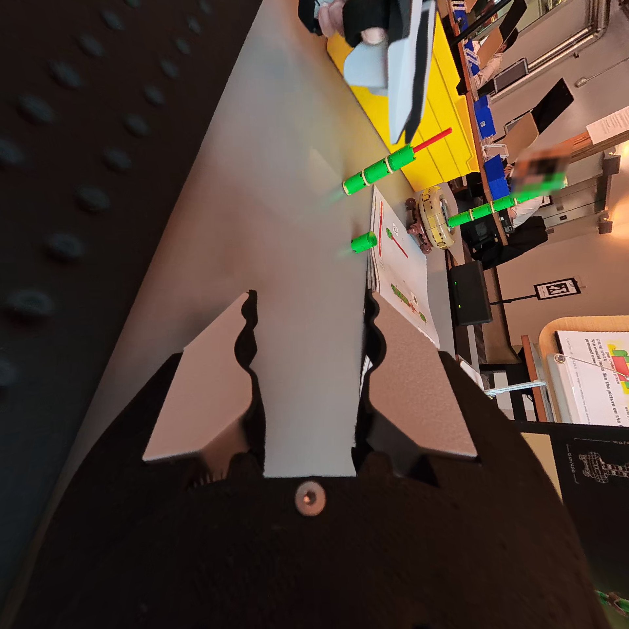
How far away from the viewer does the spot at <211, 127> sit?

Roughly 17.2 centimeters from the viewpoint.

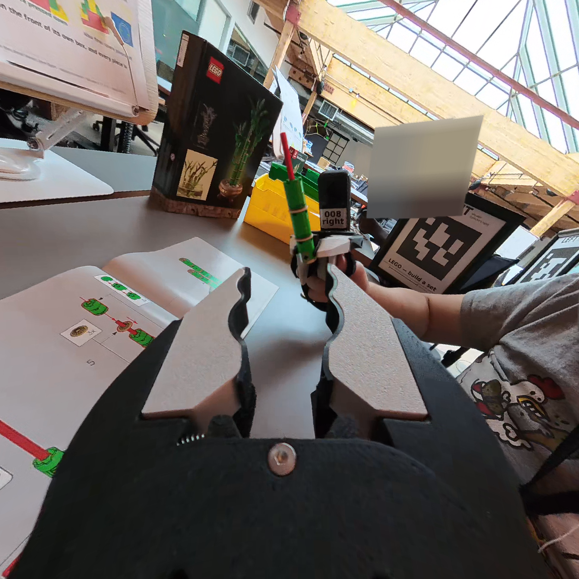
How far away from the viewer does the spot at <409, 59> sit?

Roughly 477.5 centimeters from the viewpoint.

